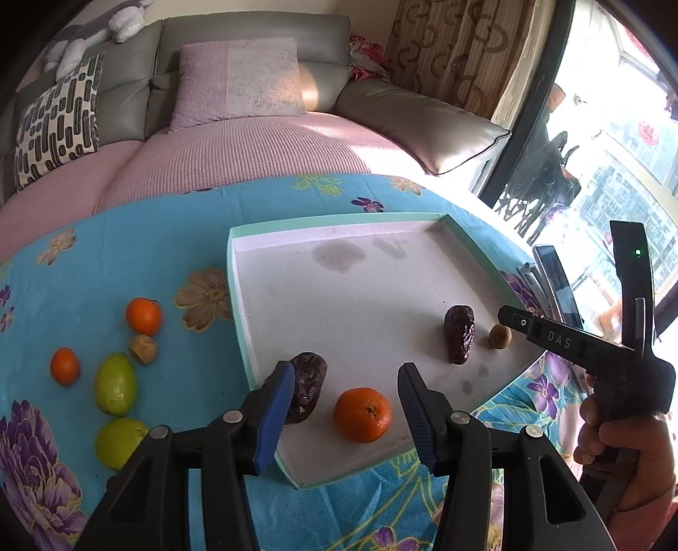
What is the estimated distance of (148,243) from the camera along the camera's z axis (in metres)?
0.238

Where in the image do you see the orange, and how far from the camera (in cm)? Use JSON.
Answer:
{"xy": [362, 414], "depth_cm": 15.1}

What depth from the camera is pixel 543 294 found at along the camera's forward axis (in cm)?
31.9

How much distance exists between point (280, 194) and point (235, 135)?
277mm

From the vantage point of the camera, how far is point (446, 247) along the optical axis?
0.334 m

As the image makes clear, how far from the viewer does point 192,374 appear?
17.1cm

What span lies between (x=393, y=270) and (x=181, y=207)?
0.945 feet

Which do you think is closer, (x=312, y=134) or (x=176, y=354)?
(x=176, y=354)

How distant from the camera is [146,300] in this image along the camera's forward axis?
0.173 m

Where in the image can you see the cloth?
(105, 262)

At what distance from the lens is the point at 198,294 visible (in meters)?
0.218

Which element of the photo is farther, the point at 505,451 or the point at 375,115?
the point at 375,115

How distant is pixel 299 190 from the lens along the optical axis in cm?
35.4

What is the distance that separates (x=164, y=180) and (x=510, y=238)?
633mm

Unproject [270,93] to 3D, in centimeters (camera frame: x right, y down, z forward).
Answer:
(-20.5, -57.4, 53.8)

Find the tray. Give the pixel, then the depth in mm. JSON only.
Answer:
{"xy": [339, 271], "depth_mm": 263}

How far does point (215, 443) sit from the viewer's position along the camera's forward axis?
2.37 inches

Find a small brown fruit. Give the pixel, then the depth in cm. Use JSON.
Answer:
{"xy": [500, 336], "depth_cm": 23.0}

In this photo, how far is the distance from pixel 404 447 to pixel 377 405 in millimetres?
41

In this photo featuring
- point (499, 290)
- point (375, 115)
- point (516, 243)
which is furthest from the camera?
point (375, 115)

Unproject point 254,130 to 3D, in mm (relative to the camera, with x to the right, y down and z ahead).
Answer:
(-202, -384, 477)
